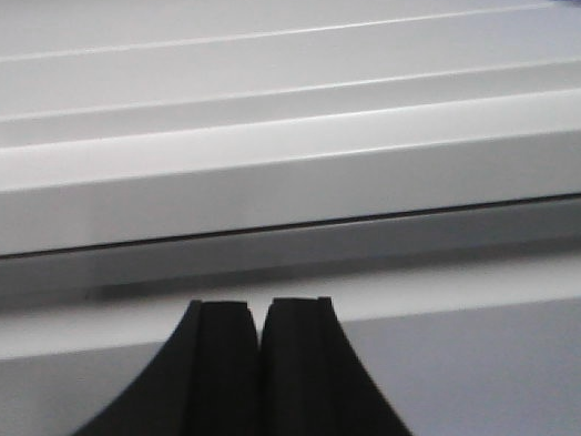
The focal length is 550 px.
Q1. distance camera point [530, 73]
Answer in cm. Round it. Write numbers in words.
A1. nineteen centimetres

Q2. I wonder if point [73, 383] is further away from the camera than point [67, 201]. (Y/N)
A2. Y

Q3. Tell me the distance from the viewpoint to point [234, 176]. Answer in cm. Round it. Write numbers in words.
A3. sixteen centimetres

